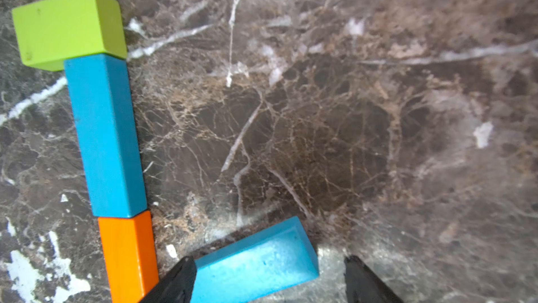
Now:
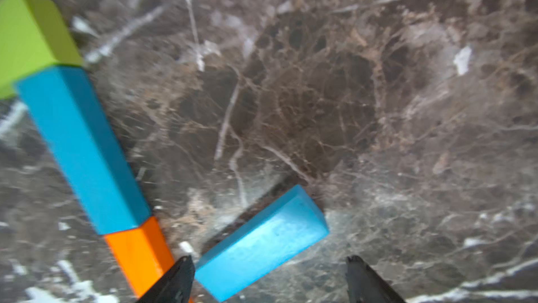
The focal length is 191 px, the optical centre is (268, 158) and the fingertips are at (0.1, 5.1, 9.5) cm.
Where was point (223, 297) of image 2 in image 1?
out of view
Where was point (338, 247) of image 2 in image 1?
[325, 295]
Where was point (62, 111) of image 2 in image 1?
[96, 93]
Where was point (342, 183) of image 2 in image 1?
[341, 227]
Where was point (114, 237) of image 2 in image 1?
[107, 222]
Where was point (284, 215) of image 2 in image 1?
[276, 244]
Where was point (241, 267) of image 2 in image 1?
[221, 288]
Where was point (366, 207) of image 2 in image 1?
[363, 259]
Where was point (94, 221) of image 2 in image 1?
[93, 201]
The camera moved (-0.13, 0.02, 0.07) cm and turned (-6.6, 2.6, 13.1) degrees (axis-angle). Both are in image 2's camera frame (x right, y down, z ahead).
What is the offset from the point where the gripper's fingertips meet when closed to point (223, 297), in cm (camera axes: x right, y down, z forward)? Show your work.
In image 1: out of view, so can't triangulate
Depth by eye ≈ 12.8 cm
Right of the camera ≈ -3.0 cm
Down from the camera ≈ 8.7 cm
From the fingertips = (right, down, depth) − fingertips = (-3.0, 8.7, 12.8) − (0.1, 5.1, 9.5) = (-3.1, 3.6, 3.3) cm
Between the fingers? no
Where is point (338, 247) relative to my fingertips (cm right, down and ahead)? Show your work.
In image 1: (325, 295)
Lens distortion: small
Corrected for the turn = (325, 295) rotated by (6.6, -2.6, -13.1) degrees = (337, 249)
Parallax in y = 249 − 247 = 2 px, too small to triangulate
Depth by eye ≈ 12.7 cm
Right of the camera ≈ 4.7 cm
Down from the camera ≈ 5.5 cm
From the fingertips = (right, down, depth) − fingertips = (4.7, 5.5, 12.7) − (0.1, 5.1, 9.5) = (4.6, 0.4, 3.2) cm
Between the fingers? no
